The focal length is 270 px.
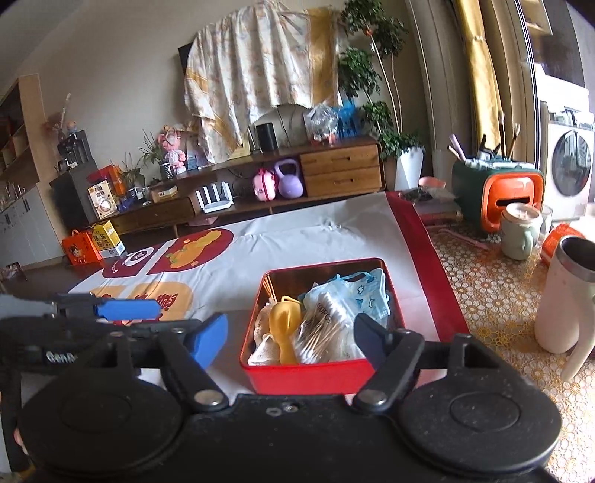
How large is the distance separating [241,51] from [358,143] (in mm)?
1052

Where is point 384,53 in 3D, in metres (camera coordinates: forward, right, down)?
(1.355, 0.591, -1.270)

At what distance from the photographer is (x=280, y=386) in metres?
0.280

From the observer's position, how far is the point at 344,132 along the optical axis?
1.839 m

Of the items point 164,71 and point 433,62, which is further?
point 164,71

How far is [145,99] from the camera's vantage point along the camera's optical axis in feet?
6.024

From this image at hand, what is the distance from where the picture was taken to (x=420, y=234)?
0.469 metres

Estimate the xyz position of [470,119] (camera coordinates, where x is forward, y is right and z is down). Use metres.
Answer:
(1.287, 1.089, -0.818)

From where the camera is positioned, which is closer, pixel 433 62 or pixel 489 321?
pixel 489 321

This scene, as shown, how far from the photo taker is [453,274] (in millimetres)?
412

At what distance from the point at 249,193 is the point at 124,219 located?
113.3 cm

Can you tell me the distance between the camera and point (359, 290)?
32.4cm

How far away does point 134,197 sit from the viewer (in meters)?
2.161

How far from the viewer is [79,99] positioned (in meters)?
1.795

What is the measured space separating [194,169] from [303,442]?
226.3 cm

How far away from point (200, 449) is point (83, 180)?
9.381 feet

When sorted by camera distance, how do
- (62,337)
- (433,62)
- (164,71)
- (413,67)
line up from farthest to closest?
(164,71) → (413,67) → (433,62) → (62,337)
